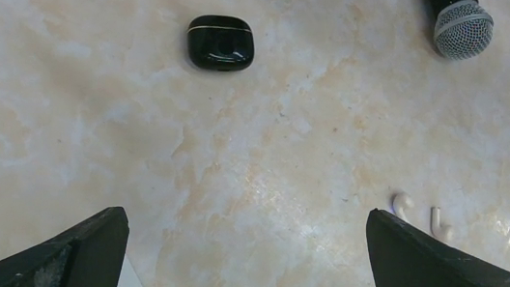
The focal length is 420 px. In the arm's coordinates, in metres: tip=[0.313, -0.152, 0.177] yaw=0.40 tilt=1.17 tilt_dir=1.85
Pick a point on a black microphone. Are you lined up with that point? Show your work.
Black microphone: at (463, 32)
Spot straight below the gripper: (185, 256)
Error right in the image ≈ 0.241 m
Error up in the image ≈ 0.202 m
Image right, in the arm's axes = (cos(yaw), sin(yaw)) = (cos(0.40), sin(0.40)) = (0.921, 0.389)
Image up, in the arm's axes = (-sin(yaw), cos(yaw)) = (-0.389, 0.921)
Move = error right × image right + error up × image up = 0.241 × (0.921, 0.389) + 0.202 × (-0.389, 0.921) = (0.143, 0.280) m
New position = tip + move = (0.313, -0.152) + (0.143, 0.280) = (0.456, 0.128) m
Distance to move = √(0.143² + 0.280²) = 0.314 m
Lined up (within 0.02 m)? 0.314 ≥ 0.02, so no
